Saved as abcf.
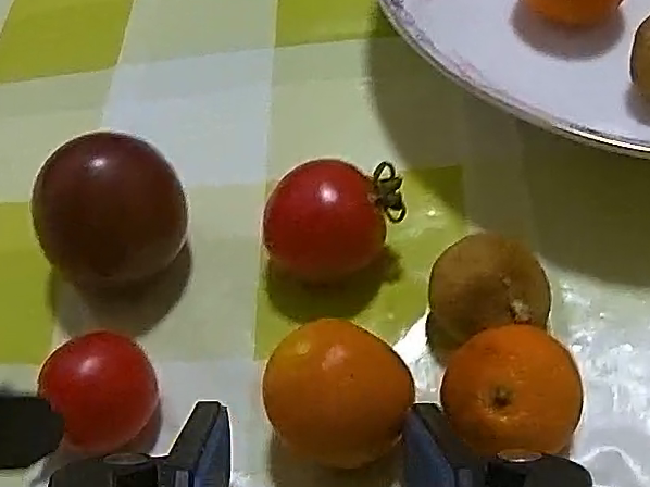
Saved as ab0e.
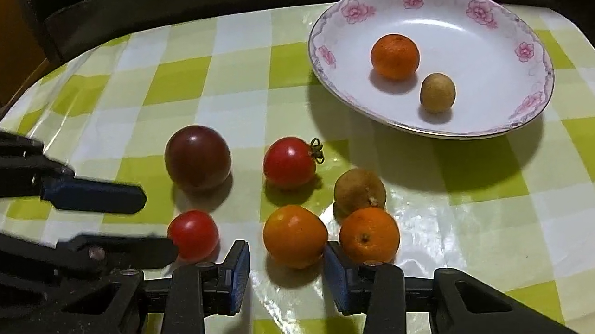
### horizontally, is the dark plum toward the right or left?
left

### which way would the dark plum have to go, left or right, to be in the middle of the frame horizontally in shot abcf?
right

